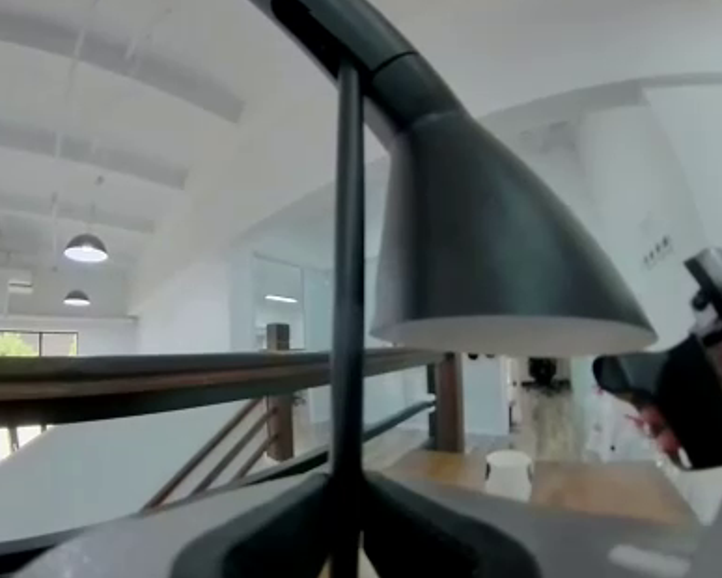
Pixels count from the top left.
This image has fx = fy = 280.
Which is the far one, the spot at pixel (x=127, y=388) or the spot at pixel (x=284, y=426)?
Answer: spot at pixel (x=284, y=426)
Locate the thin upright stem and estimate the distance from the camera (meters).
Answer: (x=347, y=329), 0.1 meters
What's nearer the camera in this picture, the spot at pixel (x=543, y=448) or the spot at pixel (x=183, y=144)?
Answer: spot at pixel (x=543, y=448)
